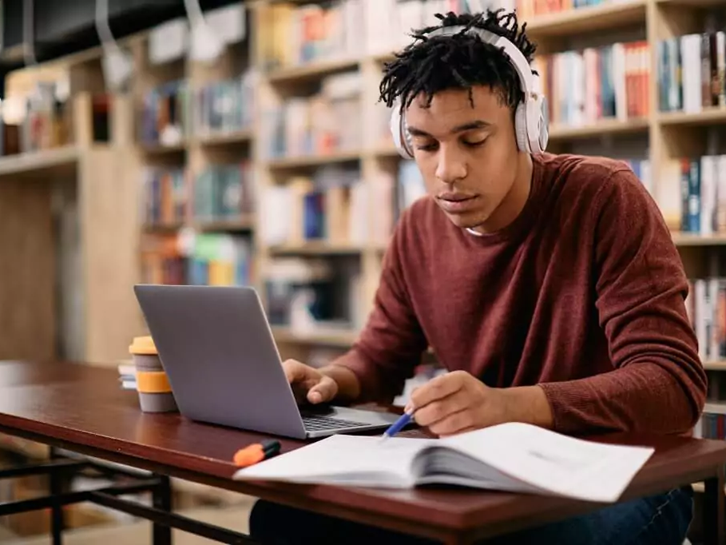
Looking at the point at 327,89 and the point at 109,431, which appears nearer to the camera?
the point at 109,431

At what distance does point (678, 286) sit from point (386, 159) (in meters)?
2.44

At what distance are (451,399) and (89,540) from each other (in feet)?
6.80

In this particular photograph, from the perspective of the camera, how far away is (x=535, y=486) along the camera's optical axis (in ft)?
3.17

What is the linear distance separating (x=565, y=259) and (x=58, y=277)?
5.17 meters

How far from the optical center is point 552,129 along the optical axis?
10.5ft

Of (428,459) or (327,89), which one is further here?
(327,89)

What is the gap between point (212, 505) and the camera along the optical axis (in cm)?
410

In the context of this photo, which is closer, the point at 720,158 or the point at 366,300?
the point at 720,158

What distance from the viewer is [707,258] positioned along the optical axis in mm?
3123

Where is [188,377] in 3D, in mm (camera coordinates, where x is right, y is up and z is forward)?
(-256, -155, 1483)

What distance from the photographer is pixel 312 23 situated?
403 cm

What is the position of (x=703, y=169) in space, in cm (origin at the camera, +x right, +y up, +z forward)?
(97, 29, 287)

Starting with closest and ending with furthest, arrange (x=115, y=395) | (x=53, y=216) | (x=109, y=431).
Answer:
(x=109, y=431), (x=115, y=395), (x=53, y=216)

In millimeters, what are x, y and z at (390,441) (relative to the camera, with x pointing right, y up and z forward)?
(33, -206, 1229)

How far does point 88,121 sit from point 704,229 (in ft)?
10.3

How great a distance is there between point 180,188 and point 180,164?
0.42m

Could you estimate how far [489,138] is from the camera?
1552 millimetres

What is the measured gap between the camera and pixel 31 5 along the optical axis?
4.58 meters

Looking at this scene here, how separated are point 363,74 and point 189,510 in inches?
69.7

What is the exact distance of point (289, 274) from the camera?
418 cm

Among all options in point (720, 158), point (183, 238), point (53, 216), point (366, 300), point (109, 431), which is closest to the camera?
point (109, 431)

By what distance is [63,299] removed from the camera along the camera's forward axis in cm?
624
